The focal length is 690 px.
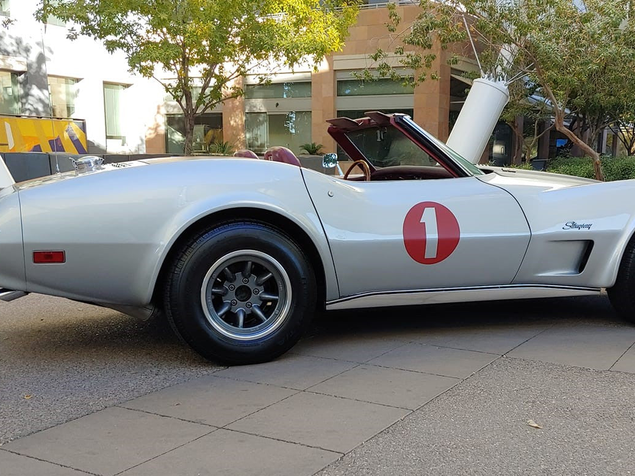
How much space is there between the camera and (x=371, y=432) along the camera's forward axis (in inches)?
118

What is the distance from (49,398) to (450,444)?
1982mm

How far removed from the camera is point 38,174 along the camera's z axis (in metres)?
19.7

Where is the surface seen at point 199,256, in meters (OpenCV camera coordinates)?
(-0.63, 0.10, 3.77)

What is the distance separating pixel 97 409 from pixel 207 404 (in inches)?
20.2

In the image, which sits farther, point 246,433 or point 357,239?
point 357,239

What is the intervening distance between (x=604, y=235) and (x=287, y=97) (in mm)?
25476

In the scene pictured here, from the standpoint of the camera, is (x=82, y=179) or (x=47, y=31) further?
(x=47, y=31)

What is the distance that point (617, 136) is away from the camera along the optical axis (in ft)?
122

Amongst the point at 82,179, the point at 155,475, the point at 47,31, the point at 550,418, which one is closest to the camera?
the point at 155,475

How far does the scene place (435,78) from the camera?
1796 cm

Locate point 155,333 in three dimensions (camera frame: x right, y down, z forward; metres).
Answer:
(-1.09, 0.64, 4.75)

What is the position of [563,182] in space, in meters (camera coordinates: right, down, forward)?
(1.72, -0.39, 4.72)

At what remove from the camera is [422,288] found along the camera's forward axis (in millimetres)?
4248

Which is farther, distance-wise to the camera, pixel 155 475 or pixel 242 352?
pixel 242 352

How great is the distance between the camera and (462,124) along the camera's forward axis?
16742mm

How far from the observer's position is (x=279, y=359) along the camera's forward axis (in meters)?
4.09

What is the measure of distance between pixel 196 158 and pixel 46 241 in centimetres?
102

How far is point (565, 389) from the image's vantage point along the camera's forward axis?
348 cm

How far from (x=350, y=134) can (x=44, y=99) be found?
89.4ft

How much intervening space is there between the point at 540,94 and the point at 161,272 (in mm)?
20202

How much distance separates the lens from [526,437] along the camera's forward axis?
2895 millimetres

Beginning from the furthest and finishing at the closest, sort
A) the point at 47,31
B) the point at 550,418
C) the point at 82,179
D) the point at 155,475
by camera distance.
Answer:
the point at 47,31
the point at 82,179
the point at 550,418
the point at 155,475
